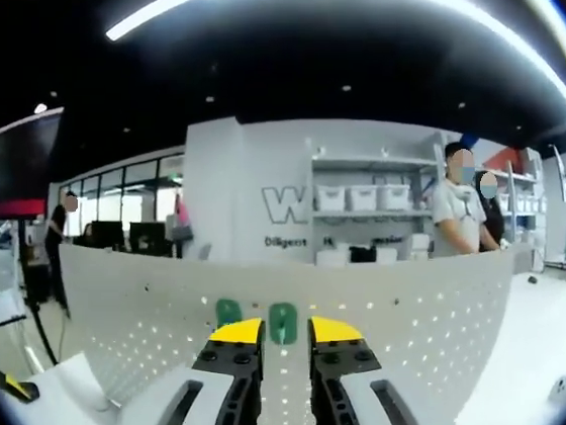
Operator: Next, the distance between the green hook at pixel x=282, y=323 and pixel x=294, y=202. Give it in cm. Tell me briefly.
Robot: Going straight from the green hook at pixel x=282, y=323 to pixel x=294, y=202 covers 250.8 cm.
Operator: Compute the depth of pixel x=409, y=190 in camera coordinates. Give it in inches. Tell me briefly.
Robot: The range from the camera to pixel x=409, y=190 is 98.0 in.
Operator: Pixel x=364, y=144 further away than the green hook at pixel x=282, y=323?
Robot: yes
